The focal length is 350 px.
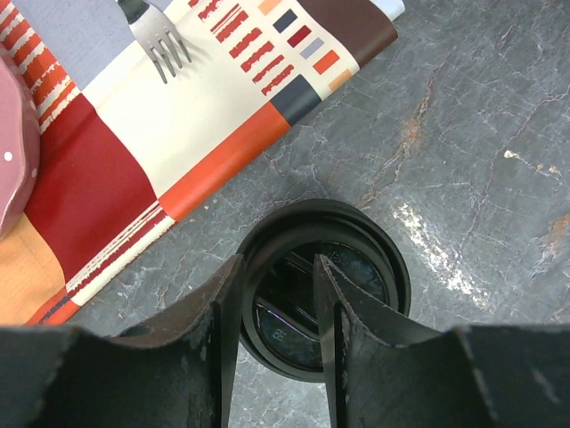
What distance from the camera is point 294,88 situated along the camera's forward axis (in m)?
0.200

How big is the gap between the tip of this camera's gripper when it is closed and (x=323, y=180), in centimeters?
8.3

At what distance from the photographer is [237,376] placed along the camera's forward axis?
0.772 ft

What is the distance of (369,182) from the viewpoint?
0.212m

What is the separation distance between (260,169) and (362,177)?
0.063 metres

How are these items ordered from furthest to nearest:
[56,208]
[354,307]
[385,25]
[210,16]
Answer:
1. [56,208]
2. [210,16]
3. [385,25]
4. [354,307]

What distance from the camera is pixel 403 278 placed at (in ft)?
0.592

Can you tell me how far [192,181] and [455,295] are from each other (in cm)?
17.4

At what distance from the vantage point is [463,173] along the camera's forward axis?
0.665 ft

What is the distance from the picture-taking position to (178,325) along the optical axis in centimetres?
7.9

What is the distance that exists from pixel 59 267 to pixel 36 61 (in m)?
0.144

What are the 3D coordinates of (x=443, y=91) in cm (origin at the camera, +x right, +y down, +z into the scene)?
(9.3, -7.2, 20.1)

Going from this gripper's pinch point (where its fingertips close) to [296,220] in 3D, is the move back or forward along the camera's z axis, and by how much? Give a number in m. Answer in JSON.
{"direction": "forward", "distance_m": 0.027}

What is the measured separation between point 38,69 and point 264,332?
234 millimetres

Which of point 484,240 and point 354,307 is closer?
point 354,307

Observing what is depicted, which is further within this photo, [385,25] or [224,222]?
[224,222]

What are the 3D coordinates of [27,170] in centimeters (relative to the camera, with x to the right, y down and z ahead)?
(-16.6, -2.9, 22.4)

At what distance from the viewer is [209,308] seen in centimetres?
9.0

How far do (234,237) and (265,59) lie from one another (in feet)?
0.371

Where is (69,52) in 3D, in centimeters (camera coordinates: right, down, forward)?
(-14.4, -11.0, 23.3)

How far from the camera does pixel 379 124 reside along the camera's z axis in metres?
0.208

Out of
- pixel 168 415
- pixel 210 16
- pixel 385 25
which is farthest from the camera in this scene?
pixel 210 16

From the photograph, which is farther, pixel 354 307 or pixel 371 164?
pixel 371 164

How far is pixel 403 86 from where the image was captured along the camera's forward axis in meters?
0.204

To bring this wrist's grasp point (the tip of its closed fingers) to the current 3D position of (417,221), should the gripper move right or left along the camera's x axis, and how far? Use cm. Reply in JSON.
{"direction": "right", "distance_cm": 8.2}

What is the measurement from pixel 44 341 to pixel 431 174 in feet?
0.683

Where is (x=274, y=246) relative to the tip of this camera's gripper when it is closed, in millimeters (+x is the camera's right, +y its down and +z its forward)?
(-2, -5, 19)
